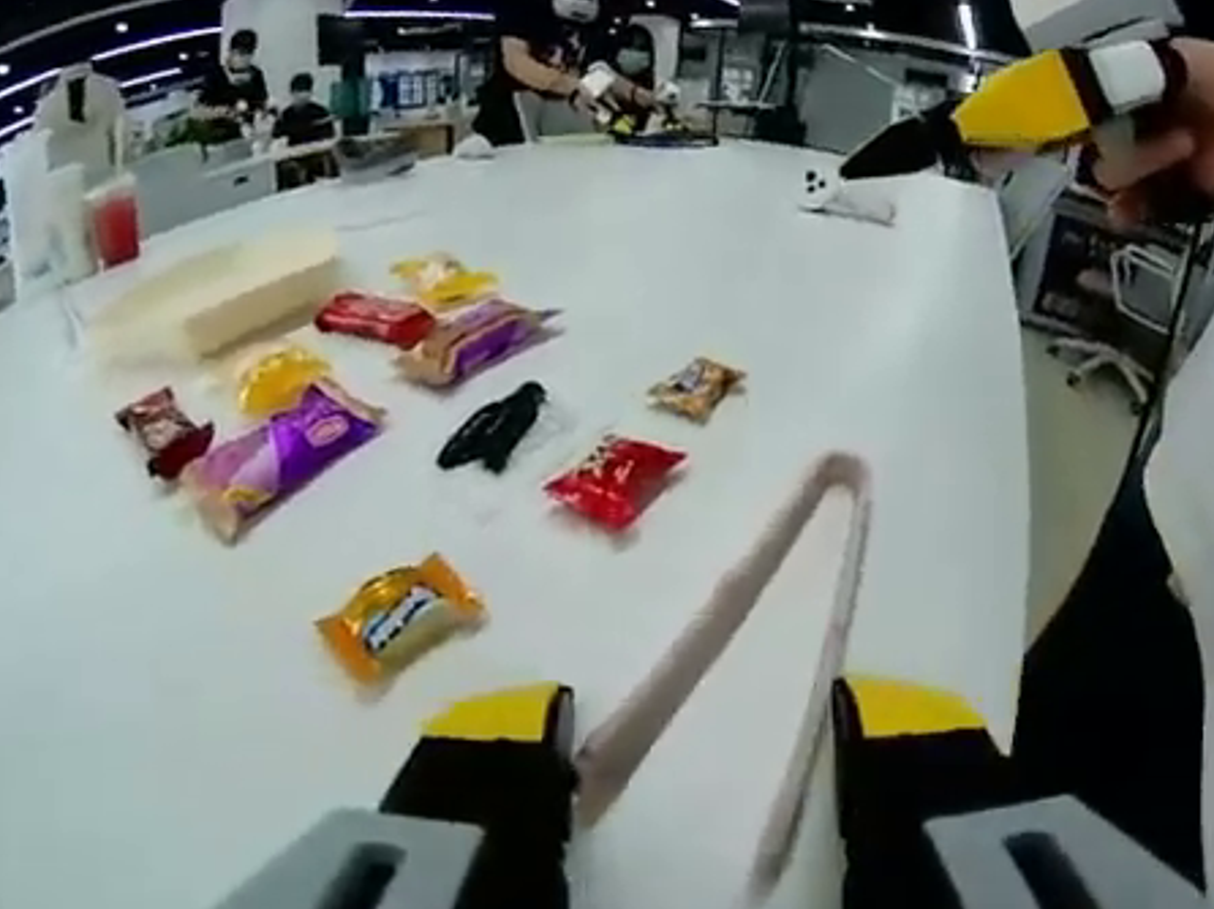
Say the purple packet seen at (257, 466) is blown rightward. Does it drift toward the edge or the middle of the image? the middle
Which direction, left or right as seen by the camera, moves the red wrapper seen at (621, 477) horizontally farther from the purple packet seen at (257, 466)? right
